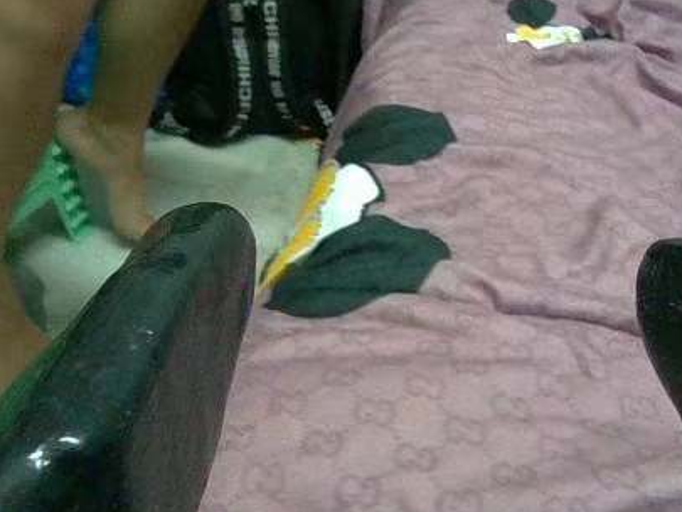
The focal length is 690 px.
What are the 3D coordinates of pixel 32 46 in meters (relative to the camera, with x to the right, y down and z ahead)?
(-0.224, -0.154, 0.513)

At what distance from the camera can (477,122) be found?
0.500 m

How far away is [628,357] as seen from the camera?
286 mm

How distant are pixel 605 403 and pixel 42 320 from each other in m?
0.801

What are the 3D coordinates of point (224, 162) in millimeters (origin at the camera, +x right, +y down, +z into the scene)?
(-200, -165, 1208)

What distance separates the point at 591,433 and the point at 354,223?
20.1 centimetres

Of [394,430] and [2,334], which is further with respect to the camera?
[2,334]

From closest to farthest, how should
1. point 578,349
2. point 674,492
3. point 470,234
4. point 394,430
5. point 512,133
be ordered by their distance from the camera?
point 674,492, point 394,430, point 578,349, point 470,234, point 512,133

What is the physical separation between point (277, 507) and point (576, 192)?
27.8 centimetres

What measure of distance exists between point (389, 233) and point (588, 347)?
13.2cm

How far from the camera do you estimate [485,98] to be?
0.542 meters

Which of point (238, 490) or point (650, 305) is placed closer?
point (650, 305)

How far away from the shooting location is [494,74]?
578 millimetres

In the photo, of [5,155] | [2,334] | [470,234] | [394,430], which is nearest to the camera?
[394,430]

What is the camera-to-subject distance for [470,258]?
1.169 ft

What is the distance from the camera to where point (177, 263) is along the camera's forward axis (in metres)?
0.078

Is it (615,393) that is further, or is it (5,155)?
(5,155)

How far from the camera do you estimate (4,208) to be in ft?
2.063

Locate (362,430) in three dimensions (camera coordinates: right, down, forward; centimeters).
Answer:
(0.8, 6.2, 24.9)

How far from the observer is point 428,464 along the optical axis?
0.760 ft

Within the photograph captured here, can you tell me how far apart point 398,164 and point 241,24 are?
77.3 centimetres

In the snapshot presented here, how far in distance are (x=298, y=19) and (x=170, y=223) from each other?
112.7cm

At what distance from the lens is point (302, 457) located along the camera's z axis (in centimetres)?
24.6
